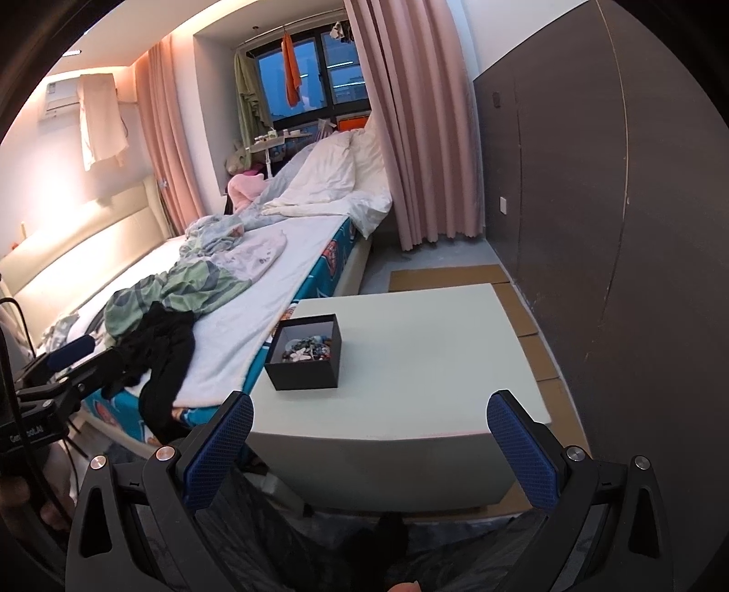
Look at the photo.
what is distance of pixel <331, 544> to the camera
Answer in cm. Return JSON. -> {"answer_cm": 52.0}
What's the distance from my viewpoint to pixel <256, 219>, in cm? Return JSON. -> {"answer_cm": 146.6}
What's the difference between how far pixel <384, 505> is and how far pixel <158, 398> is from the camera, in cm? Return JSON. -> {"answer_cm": 6.5}
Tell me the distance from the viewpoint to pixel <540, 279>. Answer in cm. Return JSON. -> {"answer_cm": 103.5}
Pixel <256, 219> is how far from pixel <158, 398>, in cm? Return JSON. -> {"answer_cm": 129.2}
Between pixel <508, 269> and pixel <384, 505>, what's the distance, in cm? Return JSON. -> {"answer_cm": 142.7}
